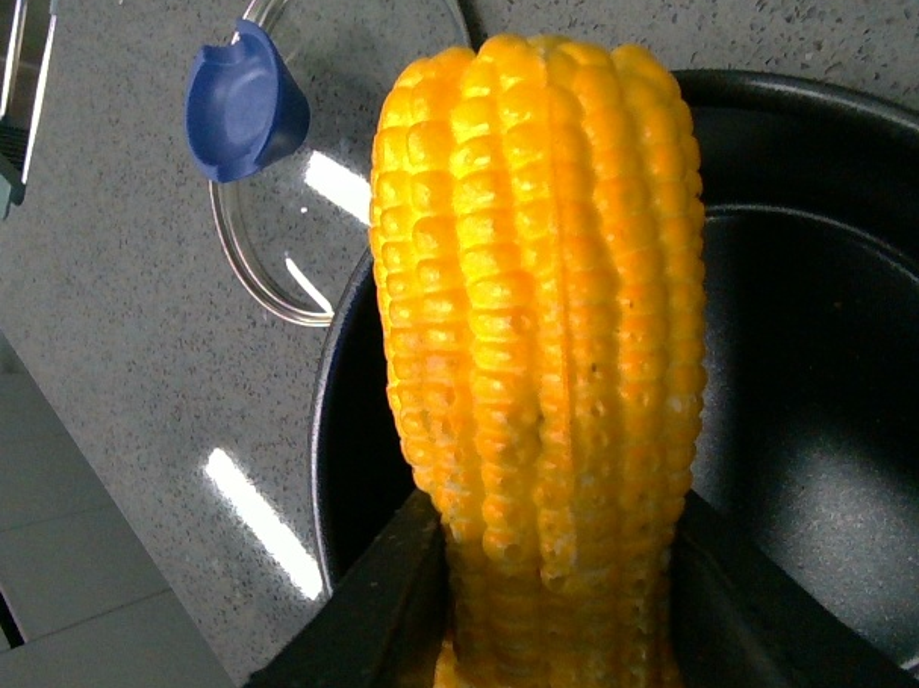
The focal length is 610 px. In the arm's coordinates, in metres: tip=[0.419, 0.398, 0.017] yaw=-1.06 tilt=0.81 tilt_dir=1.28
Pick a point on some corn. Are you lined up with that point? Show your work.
Corn: pixel (536, 210)
Going straight down, the gripper lands at: (699, 430)
Gap right in the picture ≈ 0.015 m, ignoring height (the point only appears left of the landing spot because of the viewpoint)
Gap up in the picture ≈ 0.039 m
Picture right, in the arm's axes = (cos(yaw), sin(yaw)) = (cos(-1.06), sin(-1.06)) = (0.489, -0.872)
Picture up, in the arm's axes = (-sin(yaw), cos(yaw)) = (0.872, 0.489)
Move = gap right * picture right + gap up * picture up = 0.015 * (0.489, -0.872) + 0.039 * (0.872, 0.489) = (0.041, 0.006) m
Goal = tip + move = (0.419, 0.398) + (0.041, 0.006) = (0.460, 0.404) m
Length of the move = sqrt(0.041^2 + 0.006^2) = 0.041 m
Lined up (within 0.02 m)? 0.041 >= 0.02, so no
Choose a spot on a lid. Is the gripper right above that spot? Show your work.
Lid: pixel (344, 32)
Going straight down, the gripper lands at: (699, 430)
Gap right in the picture ≈ -0.152 m
Gap up in the picture ≈ 0.162 m
Picture right, in the arm's axes = (cos(yaw), sin(yaw)) = (cos(-1.06), sin(-1.06)) = (0.489, -0.872)
Picture up, in the arm's axes = (-sin(yaw), cos(yaw)) = (0.872, 0.489)
Move = gap right * picture right + gap up * picture up = -0.152 * (0.489, -0.872) + 0.162 * (0.872, 0.489) = (0.067, 0.212) m
Goal = tip + move = (0.419, 0.398) + (0.067, 0.212) = (0.486, 0.610) m
Length of the move = sqrt(0.067^2 + 0.212^2) = 0.222 m
Lined up (within 0.02 m)? 0.222 >= 0.02, so no
